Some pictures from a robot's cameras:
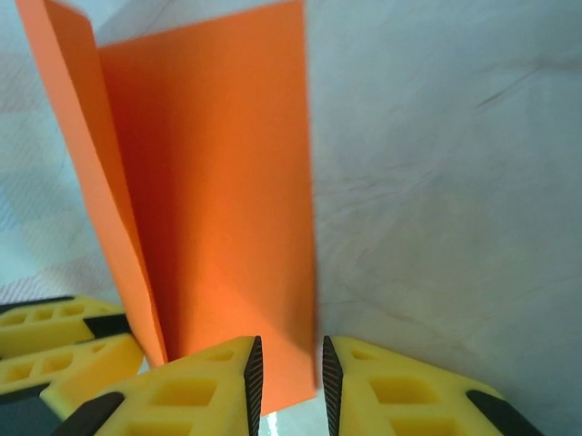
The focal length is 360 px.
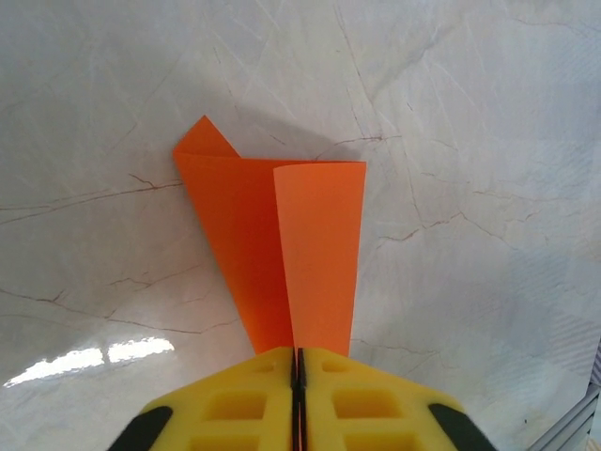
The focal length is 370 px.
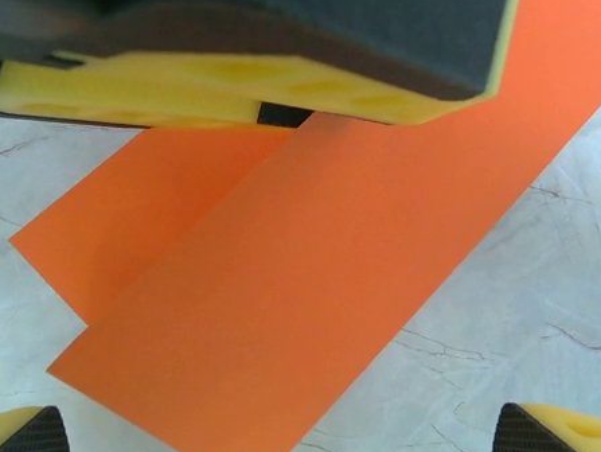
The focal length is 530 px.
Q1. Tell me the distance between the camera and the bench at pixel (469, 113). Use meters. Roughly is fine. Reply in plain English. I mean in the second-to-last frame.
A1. Roughly 0.19 meters from the viewpoint.

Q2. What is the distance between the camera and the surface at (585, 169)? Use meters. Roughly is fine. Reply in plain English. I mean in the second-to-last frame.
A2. I'd estimate 0.32 meters.

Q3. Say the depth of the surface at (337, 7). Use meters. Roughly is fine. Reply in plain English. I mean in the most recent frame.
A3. It's roughly 0.03 meters from the lens.

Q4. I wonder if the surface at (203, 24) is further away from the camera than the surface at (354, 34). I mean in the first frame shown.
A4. yes

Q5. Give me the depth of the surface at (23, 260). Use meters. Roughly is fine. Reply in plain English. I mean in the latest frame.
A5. 0.14 meters or so.

